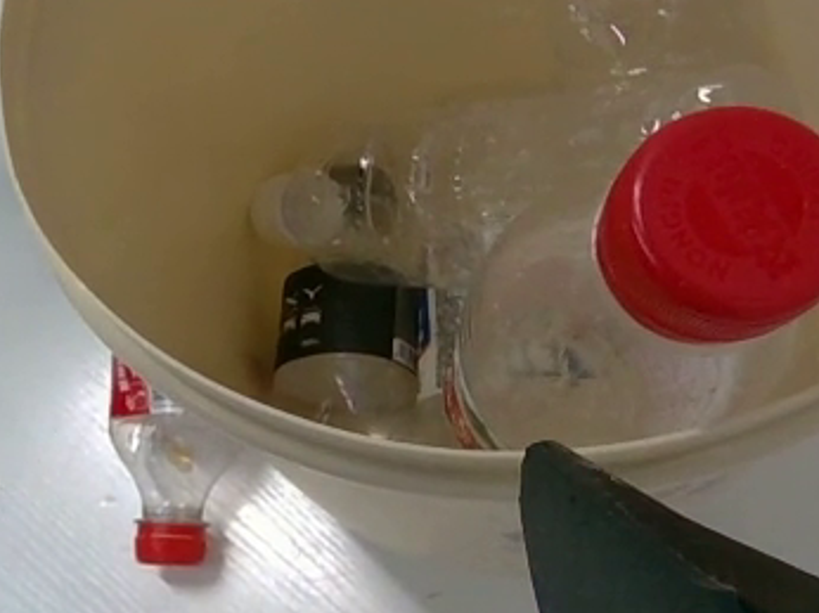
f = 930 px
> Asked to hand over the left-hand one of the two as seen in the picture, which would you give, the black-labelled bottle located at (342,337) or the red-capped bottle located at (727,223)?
The black-labelled bottle
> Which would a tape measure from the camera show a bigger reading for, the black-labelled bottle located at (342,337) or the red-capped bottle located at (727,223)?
The black-labelled bottle
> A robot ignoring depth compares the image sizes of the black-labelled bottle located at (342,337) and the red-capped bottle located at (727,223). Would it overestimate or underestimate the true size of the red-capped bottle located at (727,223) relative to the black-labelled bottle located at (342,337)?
Overestimate
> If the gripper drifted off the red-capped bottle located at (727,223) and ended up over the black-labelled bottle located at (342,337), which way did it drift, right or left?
Left
